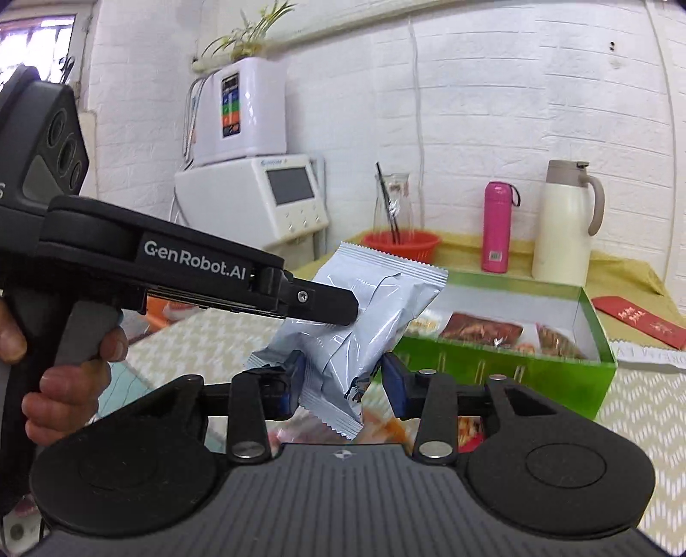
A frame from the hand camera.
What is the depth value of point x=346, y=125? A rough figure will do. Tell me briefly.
Roughly 0.81m from the viewpoint.

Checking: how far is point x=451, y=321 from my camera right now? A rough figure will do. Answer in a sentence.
That's 0.43m.

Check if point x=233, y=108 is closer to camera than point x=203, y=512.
no

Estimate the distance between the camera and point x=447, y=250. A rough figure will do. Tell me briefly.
0.77m, roughly.

